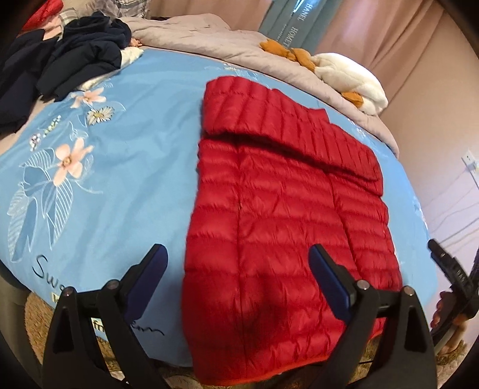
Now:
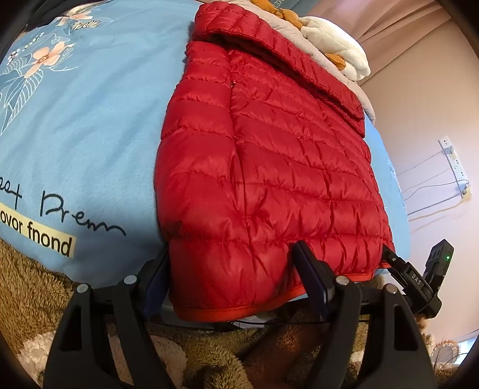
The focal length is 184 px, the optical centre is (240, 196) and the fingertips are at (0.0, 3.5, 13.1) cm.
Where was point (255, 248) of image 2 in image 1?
[248, 353]
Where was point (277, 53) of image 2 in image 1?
[285, 143]
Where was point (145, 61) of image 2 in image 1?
[160, 182]
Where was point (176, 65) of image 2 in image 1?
[189, 178]
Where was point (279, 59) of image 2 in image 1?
[288, 147]
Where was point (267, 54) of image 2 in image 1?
[276, 143]
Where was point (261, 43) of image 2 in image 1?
[268, 137]
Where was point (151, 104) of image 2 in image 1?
[172, 237]
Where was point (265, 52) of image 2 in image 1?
[273, 142]
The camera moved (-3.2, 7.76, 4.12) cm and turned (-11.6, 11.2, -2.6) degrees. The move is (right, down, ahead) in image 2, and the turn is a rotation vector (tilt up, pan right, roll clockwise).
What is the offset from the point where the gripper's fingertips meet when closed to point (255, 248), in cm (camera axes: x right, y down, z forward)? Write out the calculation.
In image 1: (248, 353)
Lens distortion: too large to triangulate
Estimated depth ≈ 9.4 cm
Right of the camera = (x - centre x) * depth / focal length = (255 - 240) * 9.4 / 184 = 0.8 cm
Down from the camera = (y - centre y) * depth / focal length = (248 - 196) * 9.4 / 184 = 2.7 cm
Offset = (right, down, depth) - fingertips = (0.8, 2.7, 9.4) - (0.0, 3.5, 13.1) = (0.8, -0.8, -3.7) cm
Is that point where the fingertips would close? maybe
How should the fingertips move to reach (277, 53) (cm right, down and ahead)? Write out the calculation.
In image 1: (285, 143)
Lens distortion: too large to triangulate
Estimated depth ≈ 20.0 cm
Right of the camera ≈ 5.4 cm
Down from the camera ≈ -20.4 cm
Offset = (right, down, depth) - fingertips = (5.4, -20.4, 20.0) - (0.0, 3.5, 13.1) = (5.4, -23.9, 6.9) cm
Is that point where the fingertips would close? no
